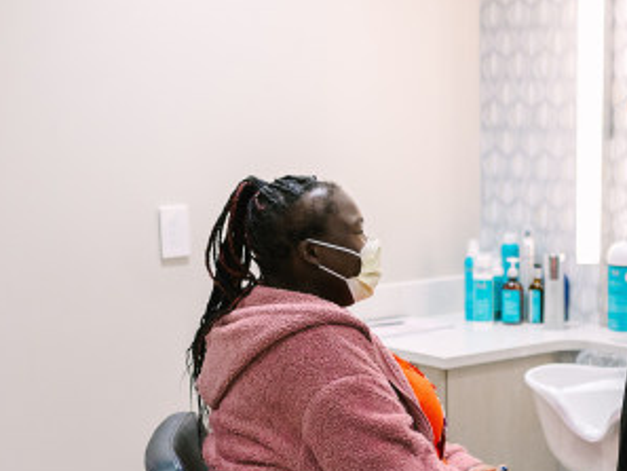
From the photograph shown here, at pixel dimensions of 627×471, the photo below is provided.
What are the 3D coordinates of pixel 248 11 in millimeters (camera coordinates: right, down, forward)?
(-138, -485, 3027)

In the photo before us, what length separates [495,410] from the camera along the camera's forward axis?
2858 mm

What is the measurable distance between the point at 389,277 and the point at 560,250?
0.42 metres

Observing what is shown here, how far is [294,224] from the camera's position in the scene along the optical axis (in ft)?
6.45

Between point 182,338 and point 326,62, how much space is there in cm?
71

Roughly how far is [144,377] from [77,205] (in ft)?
1.30

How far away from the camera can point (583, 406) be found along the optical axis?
2.36 m

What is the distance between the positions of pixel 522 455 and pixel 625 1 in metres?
1.03

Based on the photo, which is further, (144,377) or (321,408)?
(144,377)

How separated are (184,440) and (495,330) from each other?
4.24 feet

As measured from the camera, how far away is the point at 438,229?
334cm

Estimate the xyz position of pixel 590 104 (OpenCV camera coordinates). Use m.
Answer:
(0.62, -0.29, 3.01)

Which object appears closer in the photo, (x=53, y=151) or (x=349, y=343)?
(x=349, y=343)

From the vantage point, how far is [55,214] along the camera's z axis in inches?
110

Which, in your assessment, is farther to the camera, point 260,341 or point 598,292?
point 598,292

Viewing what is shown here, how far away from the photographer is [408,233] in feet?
10.8

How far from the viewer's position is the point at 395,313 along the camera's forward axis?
10.7 feet

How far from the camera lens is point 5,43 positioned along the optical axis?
2.73 m

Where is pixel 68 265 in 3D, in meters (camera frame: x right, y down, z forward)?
(-0.49, 0.06, 2.83)

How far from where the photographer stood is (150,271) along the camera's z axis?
115 inches

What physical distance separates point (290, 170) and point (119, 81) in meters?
0.46
